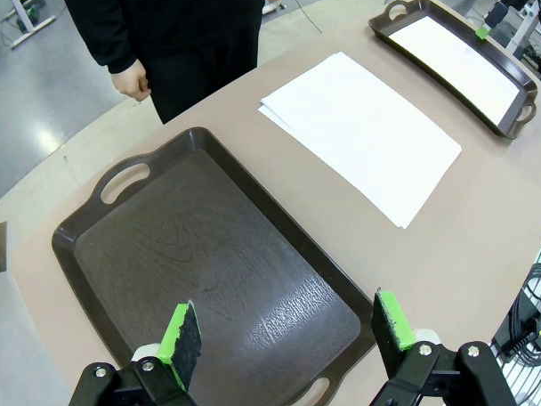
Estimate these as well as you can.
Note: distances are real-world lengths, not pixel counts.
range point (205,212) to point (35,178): 139.6 centimetres
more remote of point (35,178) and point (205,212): point (35,178)
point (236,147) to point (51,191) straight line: 126.2 centimetres
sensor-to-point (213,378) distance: 33.4 centimetres
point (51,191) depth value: 128.5 centimetres
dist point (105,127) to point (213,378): 149.9 centimetres
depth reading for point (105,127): 147.3 centimetres
